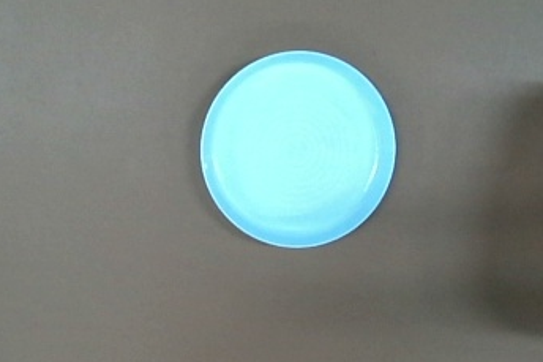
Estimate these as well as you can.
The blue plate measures 7.3 inches across.
